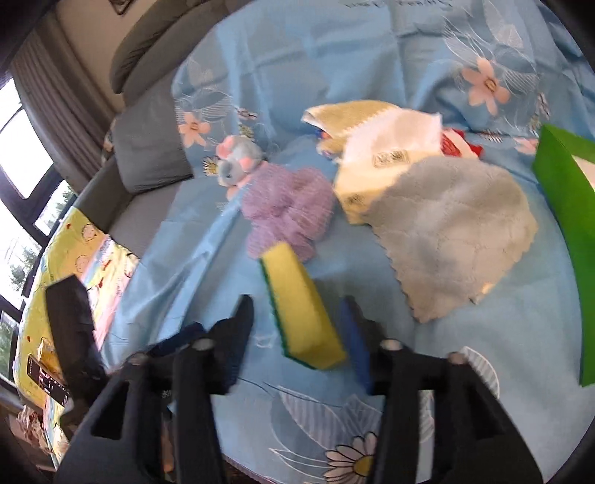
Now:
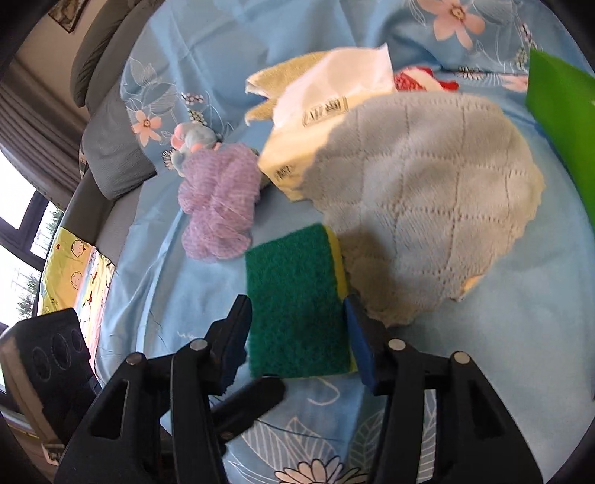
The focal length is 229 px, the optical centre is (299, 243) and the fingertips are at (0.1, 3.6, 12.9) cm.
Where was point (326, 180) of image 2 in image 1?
[387, 212]
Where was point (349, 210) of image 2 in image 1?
[402, 236]
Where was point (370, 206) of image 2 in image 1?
[420, 234]
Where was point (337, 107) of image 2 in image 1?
[401, 157]
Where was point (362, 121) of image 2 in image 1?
[422, 174]
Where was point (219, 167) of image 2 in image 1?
[292, 184]
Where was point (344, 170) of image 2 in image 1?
[403, 207]
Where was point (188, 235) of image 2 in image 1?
[256, 238]
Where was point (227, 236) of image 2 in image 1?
[297, 243]
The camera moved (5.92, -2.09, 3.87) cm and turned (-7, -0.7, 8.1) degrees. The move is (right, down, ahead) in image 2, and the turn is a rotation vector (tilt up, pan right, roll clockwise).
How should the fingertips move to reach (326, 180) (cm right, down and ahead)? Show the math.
Same point in image 1: (387, 212)
Lens distortion: too large to triangulate
Estimated depth ≈ 15.6 cm
Right of the camera ≈ 1.9 cm
Down from the camera ≈ -4.5 cm
From the fingertips = (right, down, depth) − fingertips = (1.9, -4.5, 15.6) − (0.1, 3.6, 12.9) = (1.8, -8.1, 2.7) cm
Is that point where the fingertips would close? no
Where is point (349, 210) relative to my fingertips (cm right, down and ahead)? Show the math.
Same point in image 1: (402, 236)
Lens distortion: too large to triangulate
Estimated depth ≈ 15.5 cm
Right of the camera = (x − centre x) × depth / focal length = (349 − 299) × 15.5 / 229 = 3.4 cm
Down from the camera = (y − centre y) × depth / focal length = (210 − 243) × 15.5 / 229 = -2.2 cm
From the fingertips = (right, down, depth) − fingertips = (3.4, -2.2, 15.5) − (0.1, 3.6, 12.9) = (3.3, -5.8, 2.6) cm
Is that point where the fingertips would close? no
